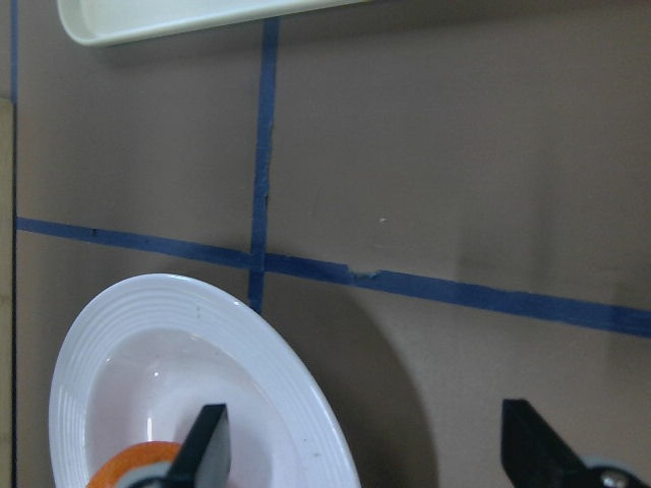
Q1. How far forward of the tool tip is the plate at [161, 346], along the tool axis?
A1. about 9.9 centimetres

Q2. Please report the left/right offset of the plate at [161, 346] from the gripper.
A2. left by 10.4 centimetres

